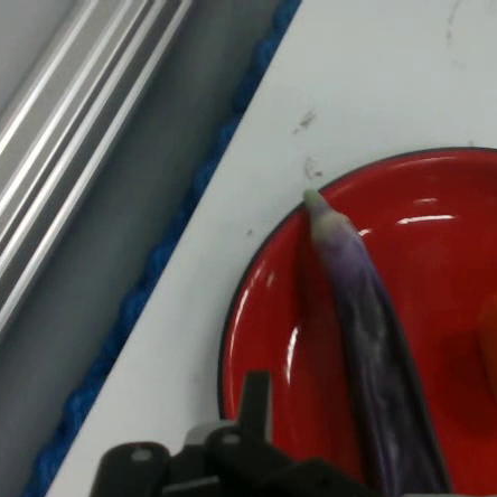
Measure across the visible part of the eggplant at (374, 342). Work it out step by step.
Actual size ≈ 2.9 cm
Edges: (344, 351), (403, 334)
Apparent size = √((403 − 344)² + (351 − 334)²) = 61 px
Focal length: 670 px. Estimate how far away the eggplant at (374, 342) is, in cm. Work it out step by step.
Depth = focal length × actual size / apparent size = 670 × 2.9 / 61 = 31.9 cm
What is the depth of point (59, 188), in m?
0.402
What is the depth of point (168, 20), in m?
0.457
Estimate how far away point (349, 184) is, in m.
0.377
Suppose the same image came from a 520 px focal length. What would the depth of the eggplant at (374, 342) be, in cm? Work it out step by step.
Depth = focal length × actual size / apparent size = 520 × 2.9 / 61 = 24.7 cm
